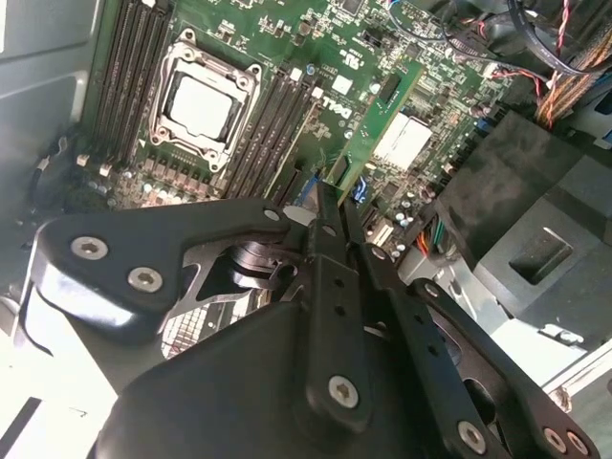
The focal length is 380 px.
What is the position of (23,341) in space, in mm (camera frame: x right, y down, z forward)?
(-61, 25, 82)

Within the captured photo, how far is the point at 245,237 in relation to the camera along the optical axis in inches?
4.16

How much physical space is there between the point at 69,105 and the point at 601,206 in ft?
1.250

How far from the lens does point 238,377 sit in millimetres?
67

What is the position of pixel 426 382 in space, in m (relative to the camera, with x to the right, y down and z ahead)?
(0.024, 0.031, 0.076)

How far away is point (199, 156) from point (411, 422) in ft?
0.998

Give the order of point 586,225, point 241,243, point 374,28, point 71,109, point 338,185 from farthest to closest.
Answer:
point 71,109 > point 374,28 > point 586,225 > point 338,185 > point 241,243

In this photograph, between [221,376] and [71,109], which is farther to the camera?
[71,109]

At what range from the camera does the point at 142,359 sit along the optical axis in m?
0.072

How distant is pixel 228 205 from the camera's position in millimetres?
111

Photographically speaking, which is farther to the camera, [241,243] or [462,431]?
[241,243]

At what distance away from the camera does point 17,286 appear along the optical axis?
266mm

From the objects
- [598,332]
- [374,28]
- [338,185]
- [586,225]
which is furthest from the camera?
[374,28]

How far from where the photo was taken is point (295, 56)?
29.7 cm

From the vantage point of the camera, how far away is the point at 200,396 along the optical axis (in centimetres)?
6.1

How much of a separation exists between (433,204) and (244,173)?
0.574 ft

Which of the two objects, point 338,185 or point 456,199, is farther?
point 456,199

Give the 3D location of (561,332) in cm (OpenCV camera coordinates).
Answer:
(16.7, 6.9, 24.3)

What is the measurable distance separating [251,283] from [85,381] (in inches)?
2.02

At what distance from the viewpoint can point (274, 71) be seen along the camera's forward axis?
30.3cm

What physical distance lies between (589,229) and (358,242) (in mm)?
158

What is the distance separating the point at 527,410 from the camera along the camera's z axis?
0.087 m

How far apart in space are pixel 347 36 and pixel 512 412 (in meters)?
0.276
